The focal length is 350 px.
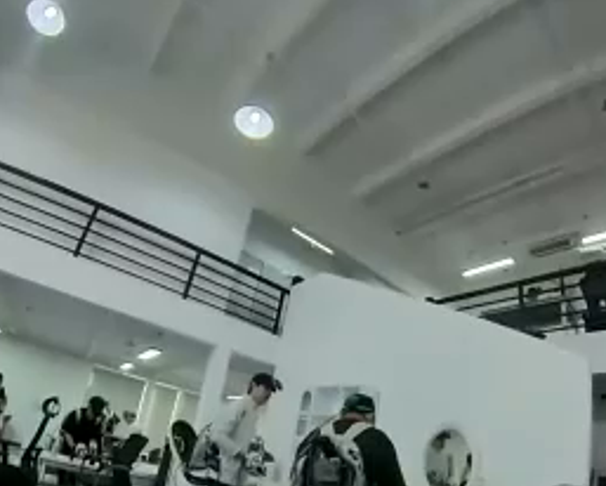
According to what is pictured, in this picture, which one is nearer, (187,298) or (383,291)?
(383,291)

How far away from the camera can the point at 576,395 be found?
1892 mm

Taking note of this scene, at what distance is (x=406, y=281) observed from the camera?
7.44 meters

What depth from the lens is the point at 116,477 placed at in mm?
2752

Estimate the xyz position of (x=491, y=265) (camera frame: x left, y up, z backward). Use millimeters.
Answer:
(-3902, -305, -6995)

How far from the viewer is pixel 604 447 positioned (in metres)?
2.99

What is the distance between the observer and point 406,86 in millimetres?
5429

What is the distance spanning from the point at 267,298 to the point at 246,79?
3454mm

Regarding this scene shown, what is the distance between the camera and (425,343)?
120.02 inches

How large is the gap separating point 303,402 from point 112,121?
4.79m

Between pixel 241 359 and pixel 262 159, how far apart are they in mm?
3469

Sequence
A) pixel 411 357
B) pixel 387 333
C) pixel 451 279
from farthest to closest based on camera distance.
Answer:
1. pixel 451 279
2. pixel 387 333
3. pixel 411 357

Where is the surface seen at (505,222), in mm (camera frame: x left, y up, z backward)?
(-3986, 567, -6716)

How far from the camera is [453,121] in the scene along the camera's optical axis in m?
5.71

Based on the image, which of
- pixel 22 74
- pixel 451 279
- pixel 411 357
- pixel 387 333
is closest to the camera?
pixel 411 357

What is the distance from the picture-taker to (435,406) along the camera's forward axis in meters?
2.64

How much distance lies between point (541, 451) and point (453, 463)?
0.68m

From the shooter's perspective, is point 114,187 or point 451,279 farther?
point 451,279

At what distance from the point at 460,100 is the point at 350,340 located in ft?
13.58

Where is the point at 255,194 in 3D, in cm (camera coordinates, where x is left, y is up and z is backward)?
(77.2, 81.2, -603.6)

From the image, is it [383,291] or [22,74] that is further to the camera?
[22,74]

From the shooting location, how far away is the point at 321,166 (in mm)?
7084

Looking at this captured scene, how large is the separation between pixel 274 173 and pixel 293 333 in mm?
2977
